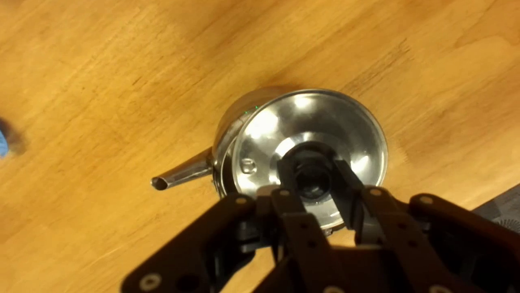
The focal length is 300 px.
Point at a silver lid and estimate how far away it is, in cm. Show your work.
Position in the image: (311, 115)
Edges: (234, 147), (383, 133)
Size in pixels = sqrt((383 - 234)^2 + (147 - 133)^2) = 150 px
Actual size ≈ 8.9 cm
Depth = focal length * actual size / size in pixels = 300 * 8.9 / 150 = 17.8 cm
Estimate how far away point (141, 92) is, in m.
0.270
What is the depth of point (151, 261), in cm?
8.7
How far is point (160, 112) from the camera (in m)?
0.279
